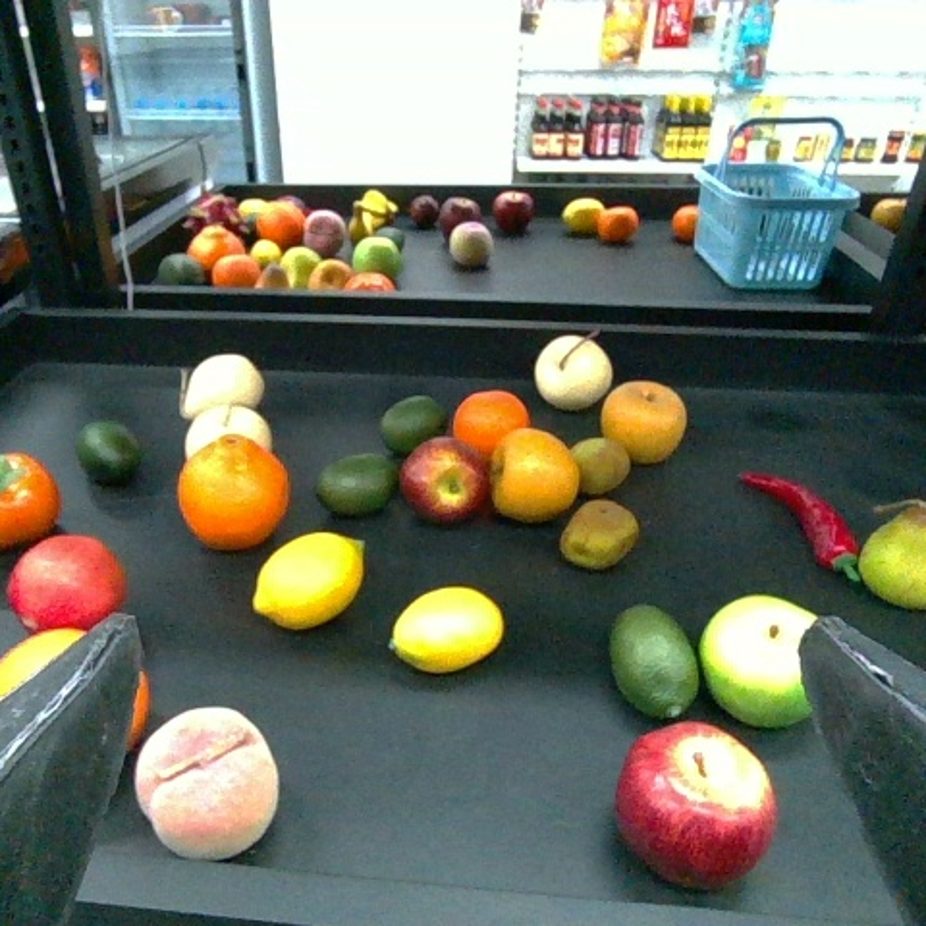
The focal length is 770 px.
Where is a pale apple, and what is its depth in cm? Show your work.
Pixel: (573, 373)
Edges: (572, 334), (572, 411)
Apparent size = 411 - 334 = 77 px
True size: about 9.7 cm
Distance from the camera = focal length * true size / apparent size = 770 * 9.7 / 77 = 97.0 cm
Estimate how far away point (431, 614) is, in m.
0.597
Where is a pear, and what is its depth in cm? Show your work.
Pixel: (913, 556)
Edges: (912, 500), (912, 610)
Apparent size = 610 - 500 = 110 px
True size: about 9.4 cm
Distance from the camera = focal length * true size / apparent size = 770 * 9.4 / 110 = 65.8 cm
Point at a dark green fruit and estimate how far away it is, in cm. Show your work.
Pixel: (653, 662)
Edges: (612, 676), (693, 649)
Apparent size = sqrt((693 - 612)^2 + (676 - 649)^2) = 85 px
True size: about 6.2 cm
Distance from the camera = focal length * true size / apparent size = 770 * 6.2 / 85 = 56.2 cm
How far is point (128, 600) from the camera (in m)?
0.677
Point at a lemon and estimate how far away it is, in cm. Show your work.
Pixel: (444, 626)
Edges: (392, 630), (504, 630)
Apparent size = 504 - 392 = 112 px
True size: about 8.9 cm
Distance from the camera = focal length * true size / apparent size = 770 * 8.9 / 112 = 61.2 cm
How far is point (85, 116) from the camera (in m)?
1.250
